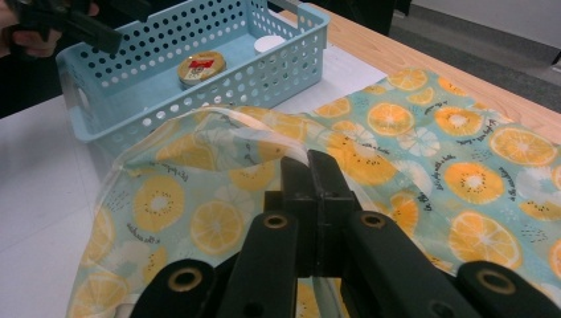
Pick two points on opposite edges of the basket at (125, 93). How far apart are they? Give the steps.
True size ≈ 28.9 cm
Edges: (68, 105), (327, 23)
Apparent size = √((327 - 68)² + (105 - 23)²) = 272 px
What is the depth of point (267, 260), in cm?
6.0
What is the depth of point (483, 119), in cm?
30.5
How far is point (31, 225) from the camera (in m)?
0.30
